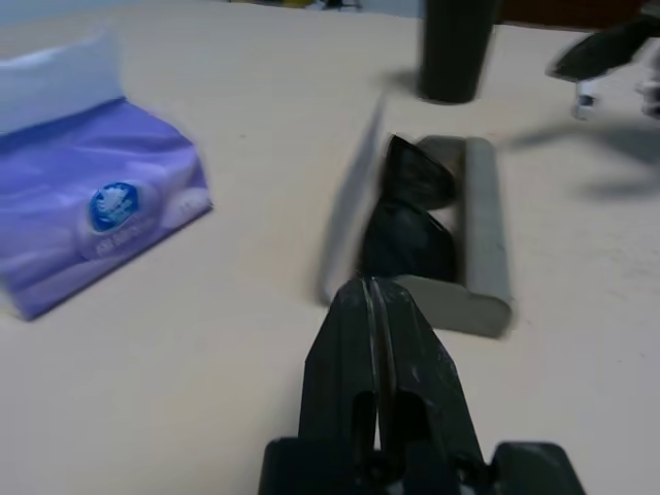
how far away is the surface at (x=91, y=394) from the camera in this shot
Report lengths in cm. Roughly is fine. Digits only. 16
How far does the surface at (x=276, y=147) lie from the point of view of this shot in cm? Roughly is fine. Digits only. 32
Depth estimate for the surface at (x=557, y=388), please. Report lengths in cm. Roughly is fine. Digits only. 16
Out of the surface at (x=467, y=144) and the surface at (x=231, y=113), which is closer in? surface at (x=467, y=144)
